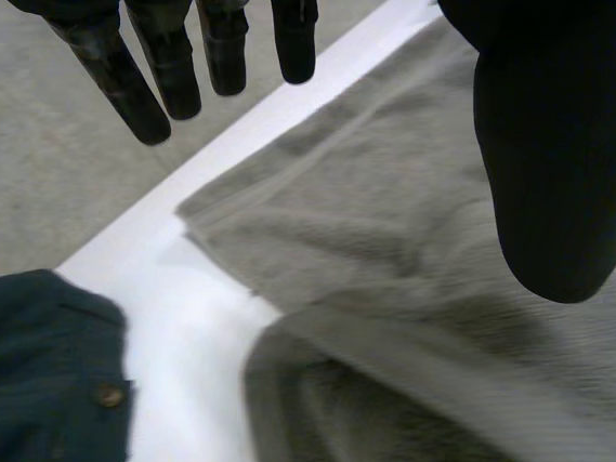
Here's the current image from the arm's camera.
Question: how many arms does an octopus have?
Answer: eight arms

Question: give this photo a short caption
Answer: robot hand above grey fabric on a white surface

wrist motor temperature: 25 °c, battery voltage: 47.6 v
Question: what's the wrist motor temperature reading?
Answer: 25 °c

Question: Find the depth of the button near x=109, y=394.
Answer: 295 mm

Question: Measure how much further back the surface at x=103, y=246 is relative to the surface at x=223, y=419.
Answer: 265 mm

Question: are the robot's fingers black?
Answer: yes, the fingers are black.

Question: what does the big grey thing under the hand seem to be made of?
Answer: soft fabric, maybe terry cloth

